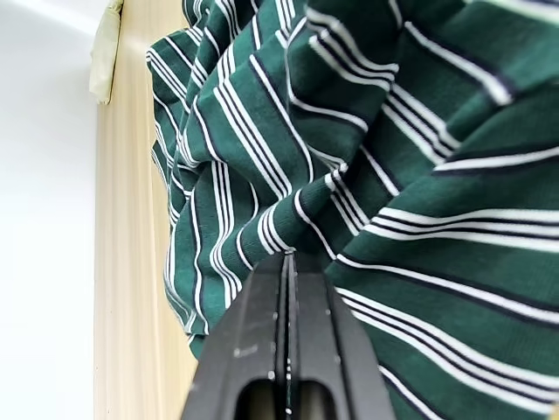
- The spot at <87, 167> further away than the spot at <276, 330>? True or false?
- true
- Distance of the spot at <181, 97> from the lens? Roughly is fine.
- approximately 0.19 m
- Going by depth from the camera, is the spot at <44, 405> the nearer one relative to the spot at <524, 388>? True or false?
- false
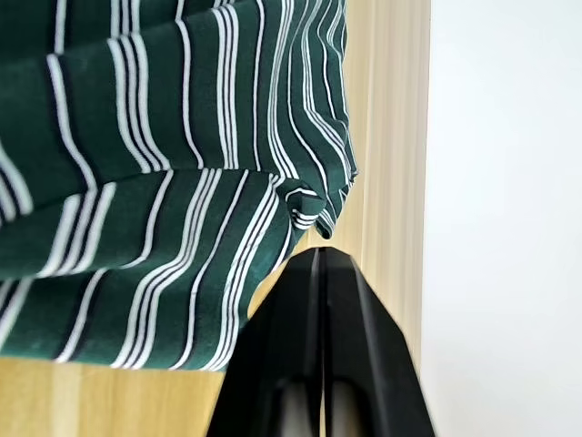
- The spot at <28, 425> further away than the spot at <490, 55>? True or false?
- false
- Distance of the spot at <220, 84> from the lens? Roughly is fine.
- approximately 0.11 m
- Going by depth from the camera, is the spot at <34, 64> the nearer one relative to the spot at <228, 212>? True or false?
- true
